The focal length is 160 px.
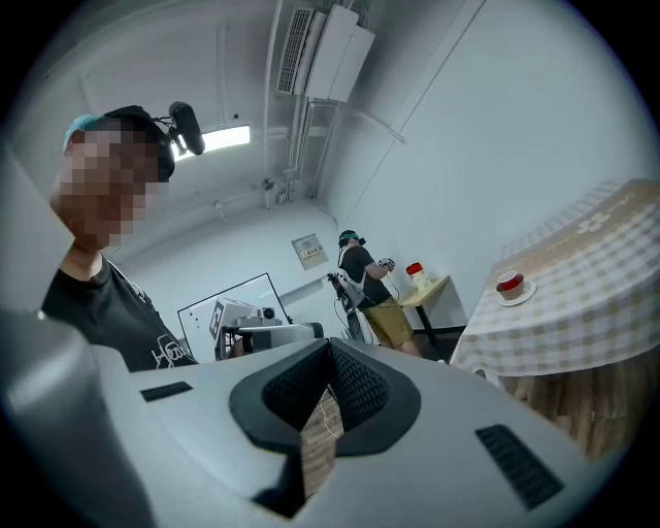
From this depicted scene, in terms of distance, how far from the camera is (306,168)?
2.484m

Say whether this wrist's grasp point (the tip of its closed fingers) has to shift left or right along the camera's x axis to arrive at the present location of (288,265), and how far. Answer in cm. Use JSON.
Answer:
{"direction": "left", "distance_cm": 62.3}

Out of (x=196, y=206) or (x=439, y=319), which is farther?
(x=196, y=206)

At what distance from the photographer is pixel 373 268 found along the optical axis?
4.475 feet

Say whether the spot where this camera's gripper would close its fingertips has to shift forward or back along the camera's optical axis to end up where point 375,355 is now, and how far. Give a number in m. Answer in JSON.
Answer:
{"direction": "back", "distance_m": 0.031}

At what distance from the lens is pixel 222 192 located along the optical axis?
2.096m

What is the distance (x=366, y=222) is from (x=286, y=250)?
1.368 meters

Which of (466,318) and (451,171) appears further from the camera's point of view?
(466,318)

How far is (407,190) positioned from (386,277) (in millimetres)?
1308

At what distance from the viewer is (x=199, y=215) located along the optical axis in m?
2.081

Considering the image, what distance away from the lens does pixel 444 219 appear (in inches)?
49.06

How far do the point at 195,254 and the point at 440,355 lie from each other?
3617mm

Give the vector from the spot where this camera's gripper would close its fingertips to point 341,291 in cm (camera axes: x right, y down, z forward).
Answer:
(14.3, 21.3, 131.3)

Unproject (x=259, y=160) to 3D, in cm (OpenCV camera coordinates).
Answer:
(-102.5, -154.9, 199.9)

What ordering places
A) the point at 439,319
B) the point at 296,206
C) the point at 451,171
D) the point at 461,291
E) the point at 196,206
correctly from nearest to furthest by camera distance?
the point at 451,171
the point at 461,291
the point at 439,319
the point at 196,206
the point at 296,206

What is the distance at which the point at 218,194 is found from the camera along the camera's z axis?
207.6 cm

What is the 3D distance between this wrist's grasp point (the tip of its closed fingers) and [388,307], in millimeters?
1271

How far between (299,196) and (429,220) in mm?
2409

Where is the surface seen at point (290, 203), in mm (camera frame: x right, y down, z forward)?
(-718, -1150, 2884)

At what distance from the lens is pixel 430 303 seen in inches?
67.02

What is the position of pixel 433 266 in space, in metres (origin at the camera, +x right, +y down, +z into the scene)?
(1.180, 0.044, 1.530)

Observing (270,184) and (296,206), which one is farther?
(296,206)

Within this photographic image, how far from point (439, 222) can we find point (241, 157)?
8.579 feet

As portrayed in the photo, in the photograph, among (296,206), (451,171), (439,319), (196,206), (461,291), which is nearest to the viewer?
(451,171)

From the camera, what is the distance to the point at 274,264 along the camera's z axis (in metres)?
2.422

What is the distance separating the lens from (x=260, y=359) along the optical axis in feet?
0.231

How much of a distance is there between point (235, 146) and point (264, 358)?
2.524 metres
